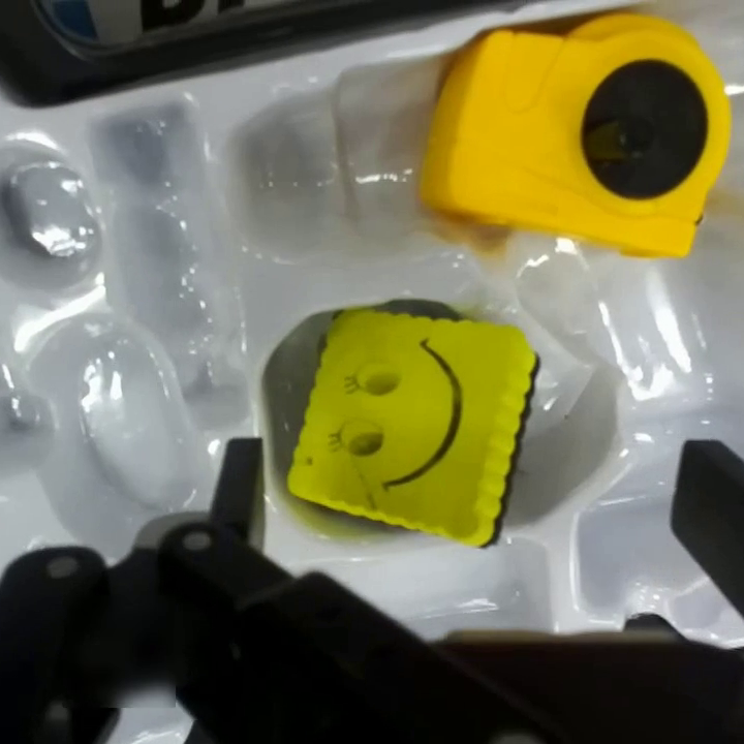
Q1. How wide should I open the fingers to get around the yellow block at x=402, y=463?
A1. 0.050 meters

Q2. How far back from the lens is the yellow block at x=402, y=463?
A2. 0.176 meters

